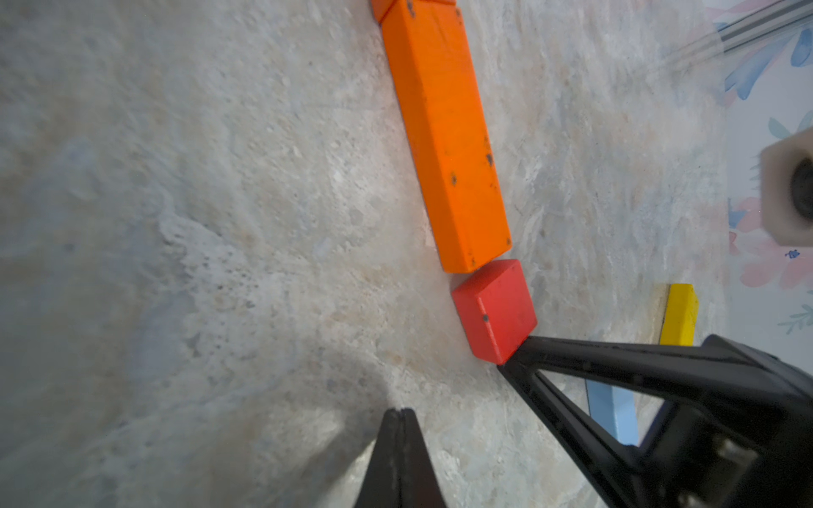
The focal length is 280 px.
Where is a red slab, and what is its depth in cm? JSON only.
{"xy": [492, 299], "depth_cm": 11.0}
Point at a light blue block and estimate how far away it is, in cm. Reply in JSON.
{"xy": [611, 401], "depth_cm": 16.9}
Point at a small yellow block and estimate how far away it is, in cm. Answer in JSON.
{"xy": [681, 305], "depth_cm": 26.0}
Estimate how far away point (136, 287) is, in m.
0.065
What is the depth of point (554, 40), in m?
0.168
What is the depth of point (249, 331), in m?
0.078
